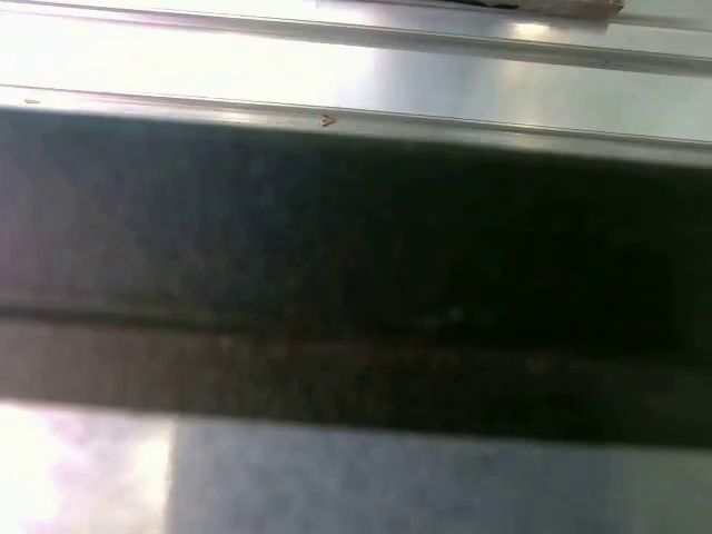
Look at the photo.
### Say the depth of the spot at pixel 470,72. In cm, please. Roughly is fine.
20 cm.

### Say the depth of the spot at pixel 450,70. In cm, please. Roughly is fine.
20 cm.

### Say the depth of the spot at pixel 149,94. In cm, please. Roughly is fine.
20 cm.

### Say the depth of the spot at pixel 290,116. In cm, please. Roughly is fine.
20 cm.

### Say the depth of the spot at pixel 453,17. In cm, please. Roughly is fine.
20 cm.

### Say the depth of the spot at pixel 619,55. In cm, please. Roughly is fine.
20 cm.

